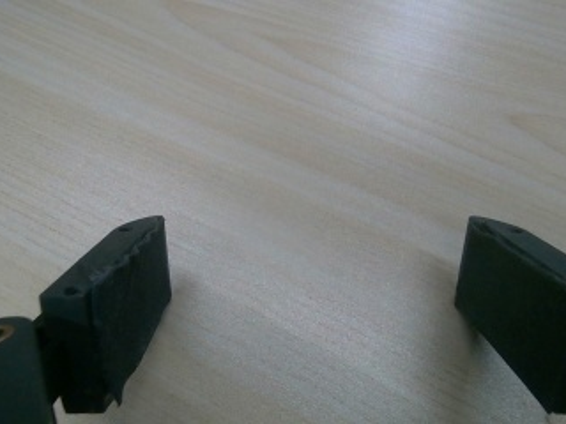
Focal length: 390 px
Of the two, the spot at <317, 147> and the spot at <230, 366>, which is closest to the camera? The spot at <230, 366>
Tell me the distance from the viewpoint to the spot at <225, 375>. 3.7 in
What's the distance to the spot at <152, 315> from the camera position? 3.2 in
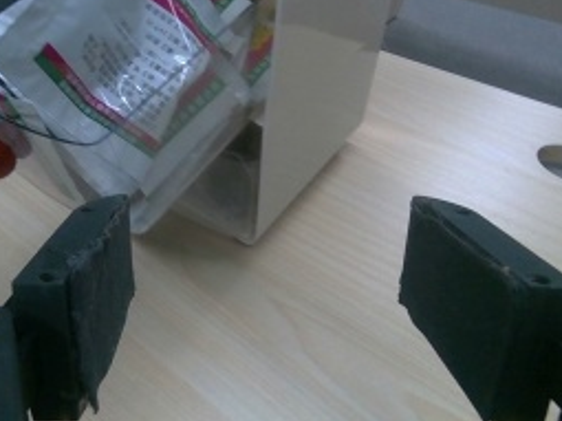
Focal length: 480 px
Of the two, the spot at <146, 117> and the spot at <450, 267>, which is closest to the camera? The spot at <450, 267>
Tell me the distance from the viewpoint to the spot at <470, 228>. 3.5 in
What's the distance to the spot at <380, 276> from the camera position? 11.9 in
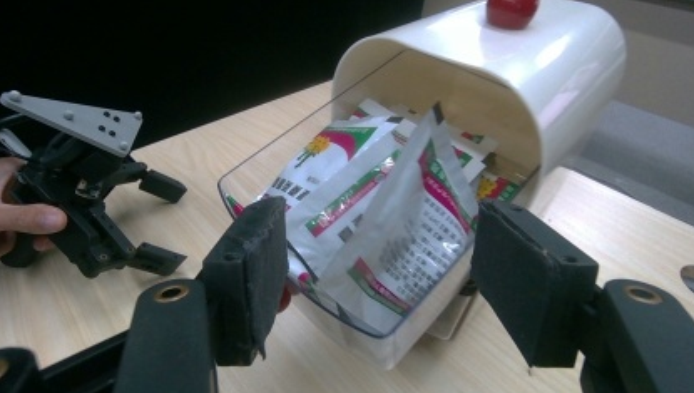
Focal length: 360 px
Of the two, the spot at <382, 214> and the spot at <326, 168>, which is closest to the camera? The spot at <382, 214>
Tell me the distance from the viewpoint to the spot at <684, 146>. 67.7 in
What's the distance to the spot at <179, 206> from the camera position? 14.8 in
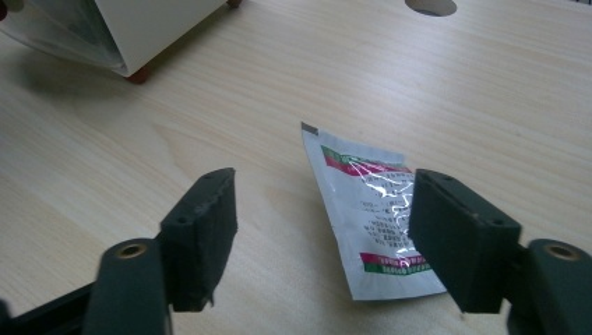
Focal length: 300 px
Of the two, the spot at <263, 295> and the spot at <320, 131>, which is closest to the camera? The spot at <263, 295>
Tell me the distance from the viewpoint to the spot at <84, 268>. 5.4 in
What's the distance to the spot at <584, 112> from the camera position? 8.2 in
